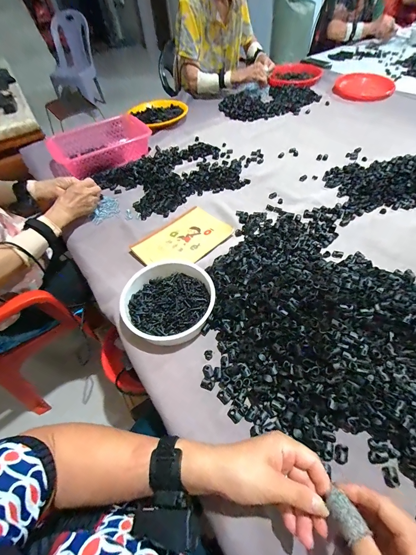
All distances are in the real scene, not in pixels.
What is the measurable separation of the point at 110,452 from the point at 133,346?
0.569ft

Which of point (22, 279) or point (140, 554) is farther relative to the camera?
point (22, 279)

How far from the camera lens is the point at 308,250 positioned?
55.1cm

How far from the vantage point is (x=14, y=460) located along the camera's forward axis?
243 millimetres

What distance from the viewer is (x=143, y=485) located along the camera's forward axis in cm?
29.0

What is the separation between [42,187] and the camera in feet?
2.32

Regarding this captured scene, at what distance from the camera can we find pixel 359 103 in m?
1.05

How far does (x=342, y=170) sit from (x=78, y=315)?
0.85 m

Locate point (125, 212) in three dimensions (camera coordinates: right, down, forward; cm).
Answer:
(-22.3, -17.5, 70.7)

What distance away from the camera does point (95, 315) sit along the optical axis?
74.5 centimetres

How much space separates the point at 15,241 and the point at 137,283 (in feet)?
0.98

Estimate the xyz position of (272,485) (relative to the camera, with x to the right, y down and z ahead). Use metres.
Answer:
(0.066, 0.213, 0.269)

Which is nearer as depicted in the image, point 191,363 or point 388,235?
point 191,363

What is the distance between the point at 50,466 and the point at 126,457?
0.247ft

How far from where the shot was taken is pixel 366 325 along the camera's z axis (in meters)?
0.41

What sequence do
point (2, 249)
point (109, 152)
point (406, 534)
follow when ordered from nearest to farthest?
point (406, 534) → point (2, 249) → point (109, 152)

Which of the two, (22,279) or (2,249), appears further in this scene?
(22,279)

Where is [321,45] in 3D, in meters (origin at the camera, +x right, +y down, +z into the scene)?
(0.733, -1.493, 1.689)

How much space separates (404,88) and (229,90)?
742mm

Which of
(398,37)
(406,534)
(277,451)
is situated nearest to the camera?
(406,534)

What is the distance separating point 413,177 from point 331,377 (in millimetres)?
582

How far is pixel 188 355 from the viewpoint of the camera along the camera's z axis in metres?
0.44

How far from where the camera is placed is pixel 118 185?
79.6 centimetres
